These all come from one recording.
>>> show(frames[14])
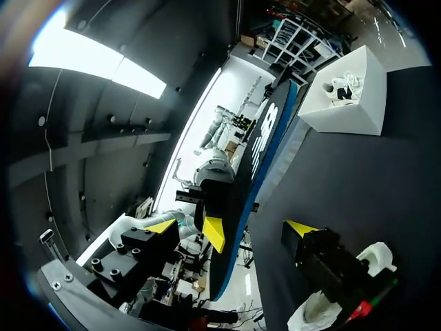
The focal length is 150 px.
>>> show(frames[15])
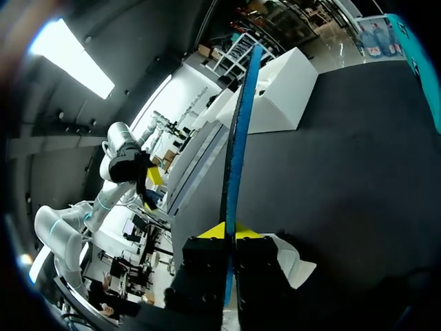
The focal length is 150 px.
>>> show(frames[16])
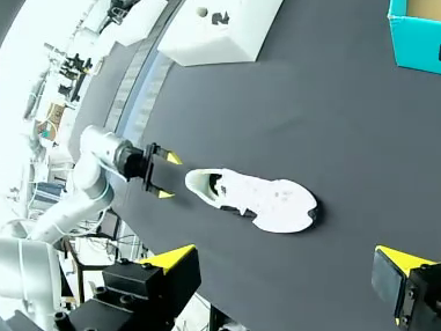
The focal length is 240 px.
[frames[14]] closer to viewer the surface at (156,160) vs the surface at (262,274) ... surface at (262,274)
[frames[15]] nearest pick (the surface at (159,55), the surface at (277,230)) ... surface at (277,230)
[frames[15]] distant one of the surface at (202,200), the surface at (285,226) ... surface at (202,200)
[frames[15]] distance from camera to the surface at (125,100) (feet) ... 11
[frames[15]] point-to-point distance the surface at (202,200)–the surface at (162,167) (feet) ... 13
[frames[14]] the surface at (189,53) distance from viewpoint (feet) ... 10
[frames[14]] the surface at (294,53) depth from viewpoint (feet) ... 9
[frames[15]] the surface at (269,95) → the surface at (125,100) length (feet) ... 16
